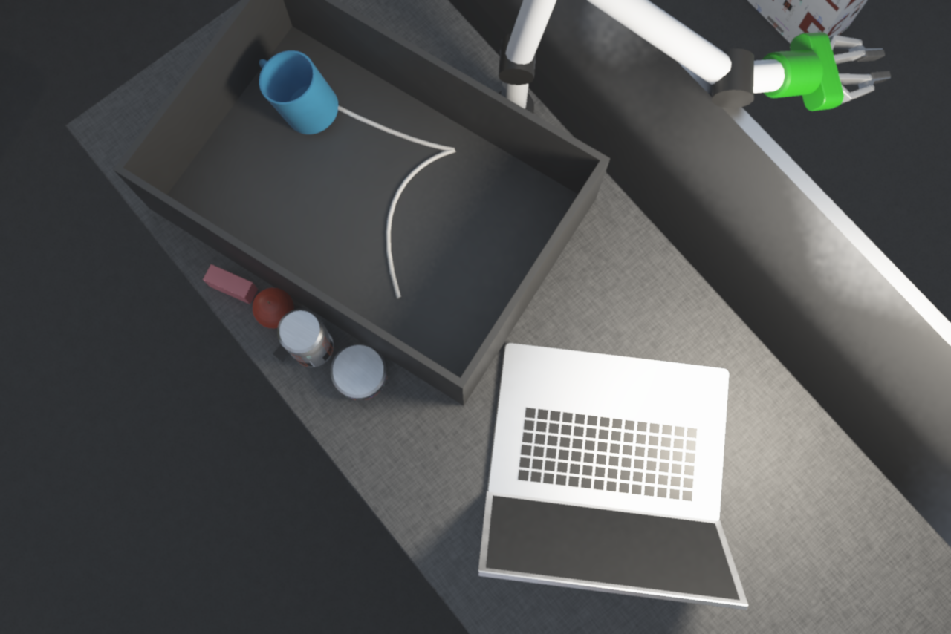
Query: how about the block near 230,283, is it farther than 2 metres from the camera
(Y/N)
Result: N
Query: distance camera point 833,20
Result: Somewhere near 2.36 metres.
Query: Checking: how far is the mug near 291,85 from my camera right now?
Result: Estimated at 1.63 metres.
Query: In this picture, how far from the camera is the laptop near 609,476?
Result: Approximately 1.50 metres.
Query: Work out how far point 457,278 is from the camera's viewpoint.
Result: 1.59 metres from the camera.
